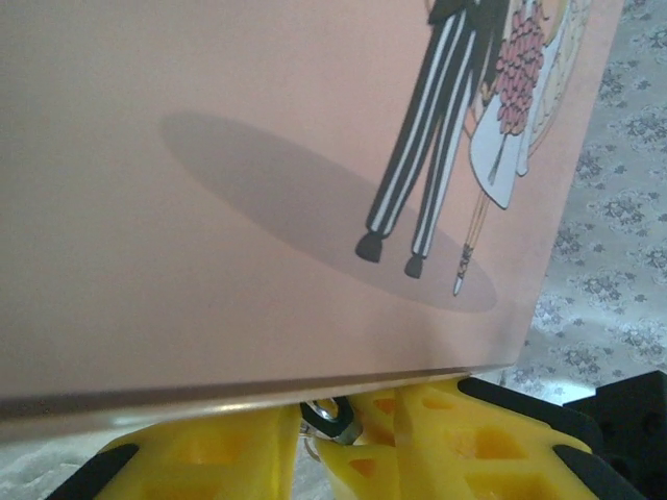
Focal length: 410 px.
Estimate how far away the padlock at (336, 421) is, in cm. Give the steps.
True span ≈ 1.3 cm
Edge pixels: (306, 426), (357, 418)
Span in pixels = √((357 − 306)² + (426 − 418)²) = 52 px
Distance = focal length × true span ÷ span in pixels = 410 × 1.3 ÷ 52 = 10.2 cm
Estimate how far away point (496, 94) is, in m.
0.088
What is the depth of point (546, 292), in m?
0.646
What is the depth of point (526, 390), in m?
0.671
